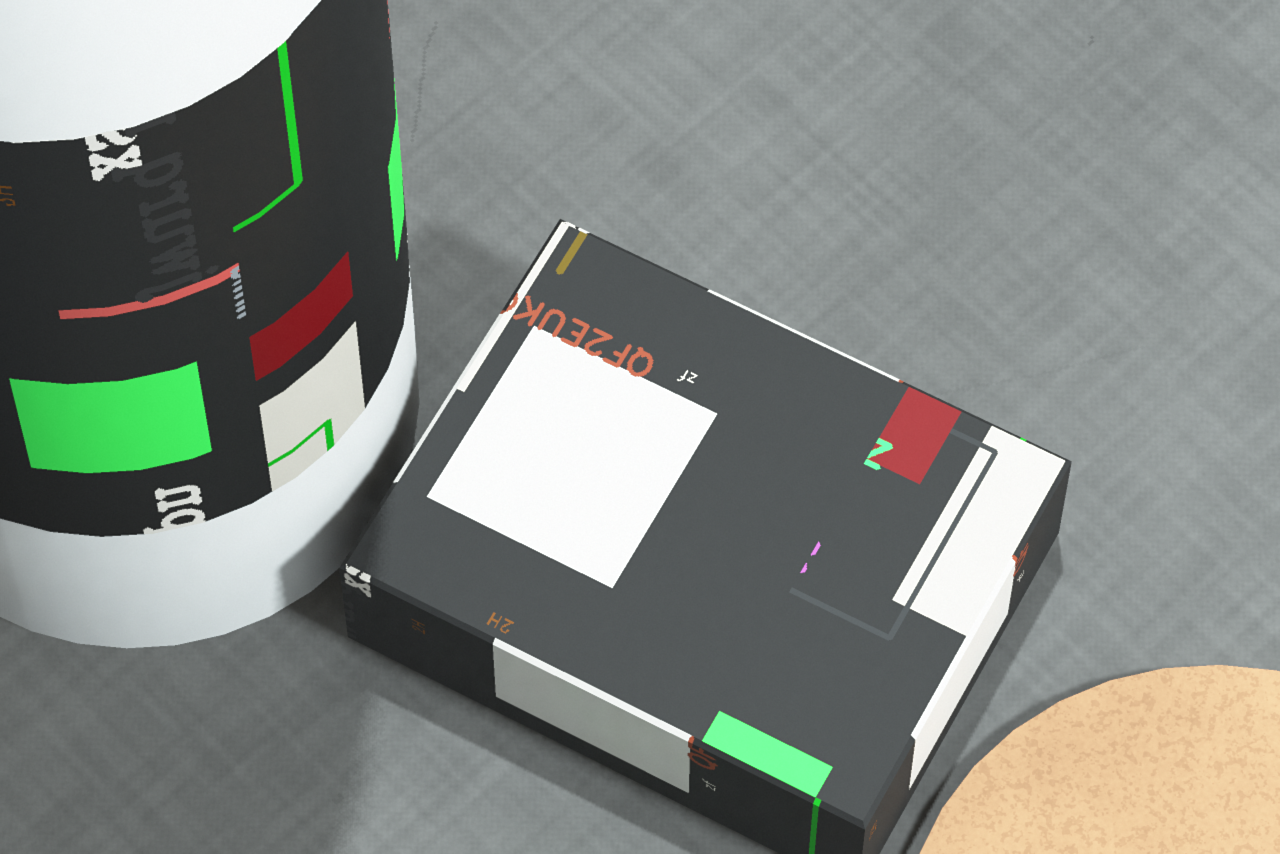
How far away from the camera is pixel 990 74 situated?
80.0cm

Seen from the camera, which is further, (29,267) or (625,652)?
(625,652)

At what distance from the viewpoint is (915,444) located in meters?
0.74

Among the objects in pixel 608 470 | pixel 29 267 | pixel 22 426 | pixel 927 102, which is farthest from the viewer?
pixel 927 102

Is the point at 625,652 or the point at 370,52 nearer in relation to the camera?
the point at 370,52

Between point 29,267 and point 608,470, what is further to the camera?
point 608,470

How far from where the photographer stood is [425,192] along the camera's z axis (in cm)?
78.9

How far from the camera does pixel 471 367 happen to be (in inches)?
29.31

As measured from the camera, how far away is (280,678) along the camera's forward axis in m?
0.75

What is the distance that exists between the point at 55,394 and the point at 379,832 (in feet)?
0.33

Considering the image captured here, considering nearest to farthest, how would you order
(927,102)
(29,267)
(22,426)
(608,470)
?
1. (29,267)
2. (22,426)
3. (608,470)
4. (927,102)

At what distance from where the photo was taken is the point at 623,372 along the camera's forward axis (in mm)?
744

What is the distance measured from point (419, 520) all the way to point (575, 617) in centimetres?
2.9

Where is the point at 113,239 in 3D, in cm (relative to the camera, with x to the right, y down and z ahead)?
(-7.0, -2.5, 63.8)

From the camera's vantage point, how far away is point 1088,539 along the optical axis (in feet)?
2.50

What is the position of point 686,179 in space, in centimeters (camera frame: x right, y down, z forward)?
(0.8, -4.1, 79.1)

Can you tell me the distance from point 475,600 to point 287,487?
33 millimetres

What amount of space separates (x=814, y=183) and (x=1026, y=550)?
0.09 metres

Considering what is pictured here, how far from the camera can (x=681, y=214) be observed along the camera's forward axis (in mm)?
788

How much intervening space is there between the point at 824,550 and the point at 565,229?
6.8 cm

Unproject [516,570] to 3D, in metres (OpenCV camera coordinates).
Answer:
(-0.019, 0.022, 0.729)

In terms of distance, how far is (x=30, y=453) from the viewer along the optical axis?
2.276 feet

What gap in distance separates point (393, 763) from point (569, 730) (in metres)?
0.03
